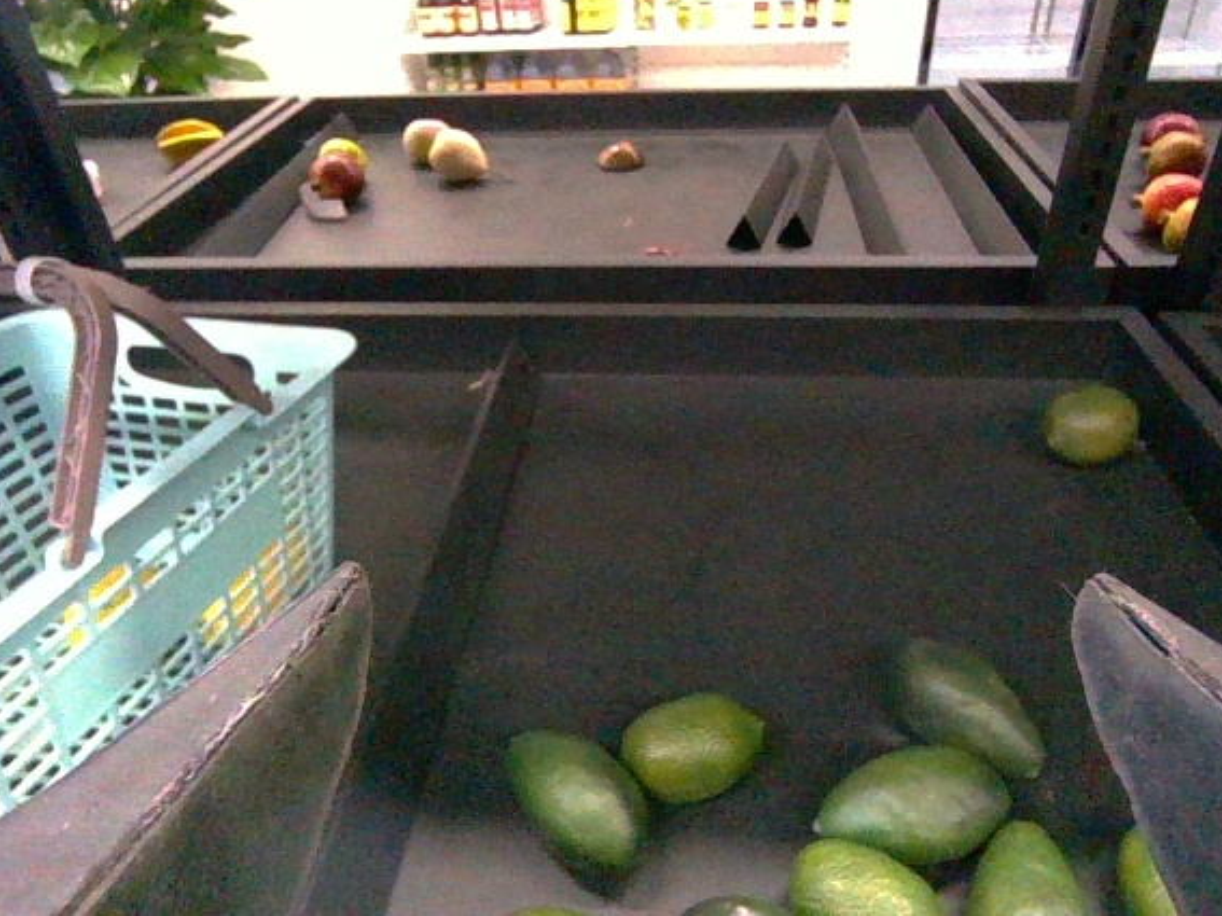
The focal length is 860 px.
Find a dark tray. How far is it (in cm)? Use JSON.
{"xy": [705, 565], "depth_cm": 67.6}
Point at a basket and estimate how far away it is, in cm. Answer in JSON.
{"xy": [212, 522], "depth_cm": 48.0}
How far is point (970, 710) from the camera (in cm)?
49.6
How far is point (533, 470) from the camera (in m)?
0.78
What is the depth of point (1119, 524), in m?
0.69
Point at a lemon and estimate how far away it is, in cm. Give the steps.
Position in the image: (690, 744)
Opposite edges: (645, 784), (739, 705)
Apparent size = sqrt((739 - 645)^2 + (784 - 705)^2) = 123 px
Actual size ≈ 7.2 cm
Distance = focal length * actual size / apparent size = 860 * 7.2 / 123 = 50.3 cm
